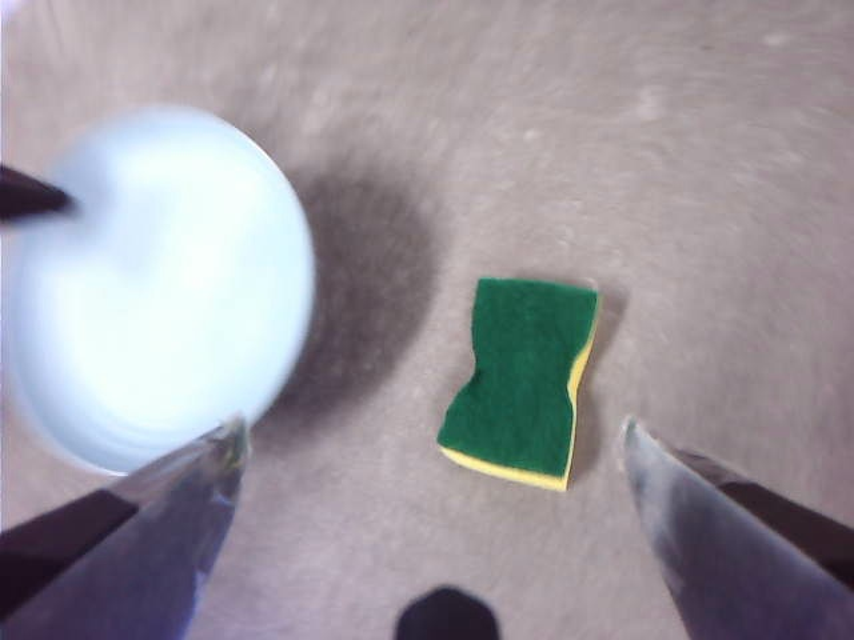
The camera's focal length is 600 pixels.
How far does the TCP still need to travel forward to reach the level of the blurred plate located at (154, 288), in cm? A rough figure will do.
23 cm

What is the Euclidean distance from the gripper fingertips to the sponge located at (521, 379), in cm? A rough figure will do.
18 cm

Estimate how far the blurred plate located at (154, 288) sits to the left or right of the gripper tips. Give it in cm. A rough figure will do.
left by 17 cm

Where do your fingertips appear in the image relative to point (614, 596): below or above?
above

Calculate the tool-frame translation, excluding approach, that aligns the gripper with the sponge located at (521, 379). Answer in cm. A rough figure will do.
right by 4 cm, down by 7 cm

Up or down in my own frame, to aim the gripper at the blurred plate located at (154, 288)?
down

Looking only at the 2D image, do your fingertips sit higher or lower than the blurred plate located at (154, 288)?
lower

